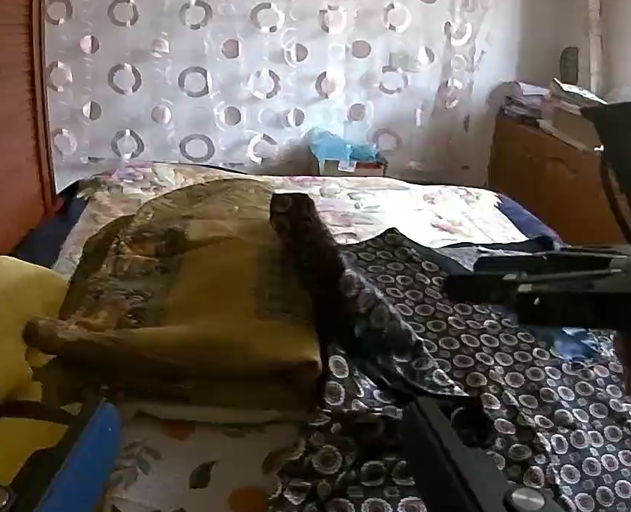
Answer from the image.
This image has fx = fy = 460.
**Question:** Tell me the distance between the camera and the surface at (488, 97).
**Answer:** 2.18 m

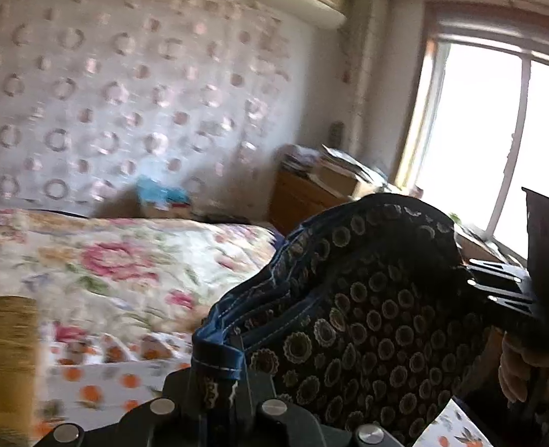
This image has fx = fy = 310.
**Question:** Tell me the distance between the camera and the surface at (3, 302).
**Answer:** 0.23 m

